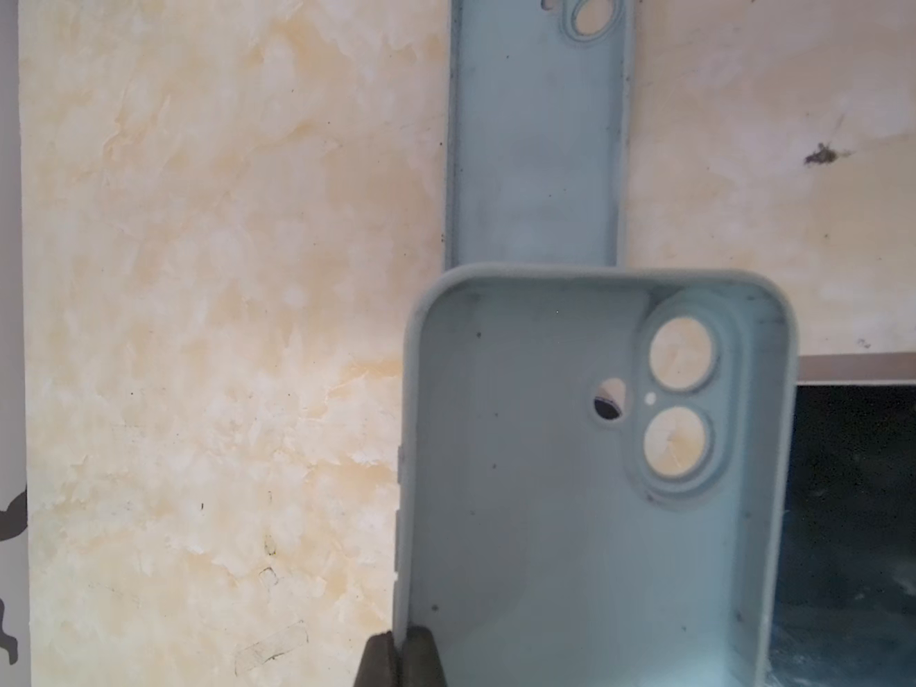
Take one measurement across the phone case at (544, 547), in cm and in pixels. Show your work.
True size ≈ 7.5 cm
Opposite edges: (397, 540), (773, 559)
Size in pixels = √((773 - 397)² + (559 - 540)²) = 376 px
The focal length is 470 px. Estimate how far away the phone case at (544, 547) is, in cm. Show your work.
Depth = focal length × true size / size in pixels = 470 × 7.5 / 376 = 9.4 cm
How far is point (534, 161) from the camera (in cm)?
19.5
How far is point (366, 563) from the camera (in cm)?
24.3
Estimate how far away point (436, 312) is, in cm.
9.0
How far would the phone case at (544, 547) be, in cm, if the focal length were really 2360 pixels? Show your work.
Depth = focal length × true size / size in pixels = 2360 × 7.5 / 376 = 47.1 cm
